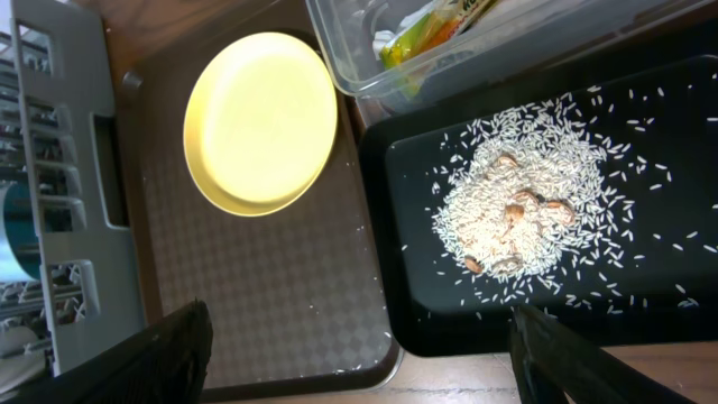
When the dark brown serving tray @ (269, 293) is moved to the green-and-yellow sachet, does it go right or left in the photo?
[A] left
[B] right
Answer: B
Is the claw hovering to the right of the yellow plate @ (260, 121)?
[A] No
[B] Yes
Answer: B
To increase the distance from the green-and-yellow sachet, which vertical direction in the image should the gripper take?
[A] down
[B] up
Answer: A
The yellow plate @ (260, 121) doesn't move. Which direction in the frame, up or down, does the dark brown serving tray @ (269, 293) have to travel to reach it?
[A] up
[B] down
Answer: A
